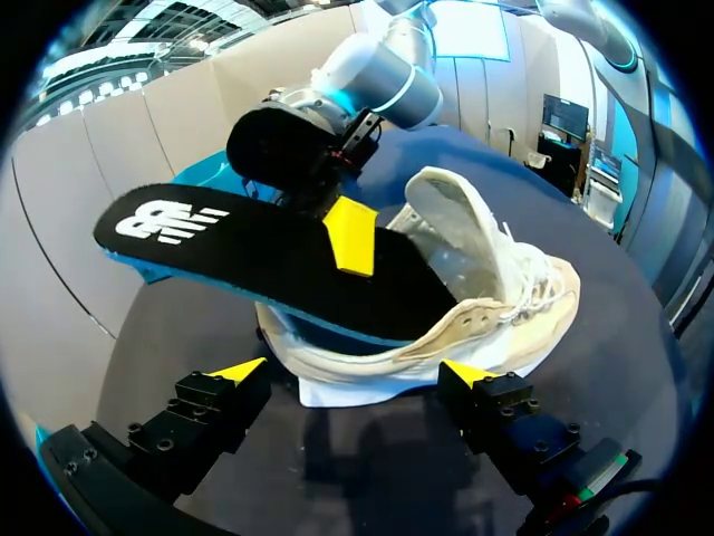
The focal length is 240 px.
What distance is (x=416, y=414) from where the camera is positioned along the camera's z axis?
16.1cm

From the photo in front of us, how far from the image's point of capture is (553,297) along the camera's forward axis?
133mm

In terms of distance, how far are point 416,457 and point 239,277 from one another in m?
0.173

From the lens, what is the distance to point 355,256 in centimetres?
12.0

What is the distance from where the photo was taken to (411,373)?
12.6 cm

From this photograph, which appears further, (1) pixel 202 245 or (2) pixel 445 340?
(2) pixel 445 340

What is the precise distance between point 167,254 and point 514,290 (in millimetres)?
171

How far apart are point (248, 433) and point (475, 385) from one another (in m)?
0.199

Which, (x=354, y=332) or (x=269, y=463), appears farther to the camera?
(x=269, y=463)

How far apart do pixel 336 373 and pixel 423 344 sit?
0.172ft

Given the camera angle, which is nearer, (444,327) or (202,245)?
(202,245)

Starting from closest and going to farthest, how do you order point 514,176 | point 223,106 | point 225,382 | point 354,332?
1. point 225,382
2. point 354,332
3. point 514,176
4. point 223,106

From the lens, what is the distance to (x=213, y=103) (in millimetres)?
1612

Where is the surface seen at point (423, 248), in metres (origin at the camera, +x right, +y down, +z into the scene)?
(0.048, -0.018, 0.158)

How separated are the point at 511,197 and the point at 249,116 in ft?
1.412

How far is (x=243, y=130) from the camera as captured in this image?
0.451ft

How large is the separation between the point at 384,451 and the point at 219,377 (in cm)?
14.1

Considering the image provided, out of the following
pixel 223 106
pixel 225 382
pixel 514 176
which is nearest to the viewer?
pixel 225 382

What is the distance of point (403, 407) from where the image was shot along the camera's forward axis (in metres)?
0.168

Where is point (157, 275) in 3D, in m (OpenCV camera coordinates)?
(-0.409, 0.003, 0.365)

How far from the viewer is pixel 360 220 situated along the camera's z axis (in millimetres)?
127

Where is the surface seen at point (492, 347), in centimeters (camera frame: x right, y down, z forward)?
(9.2, 4.9, 13.3)

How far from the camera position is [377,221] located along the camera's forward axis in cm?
35.5
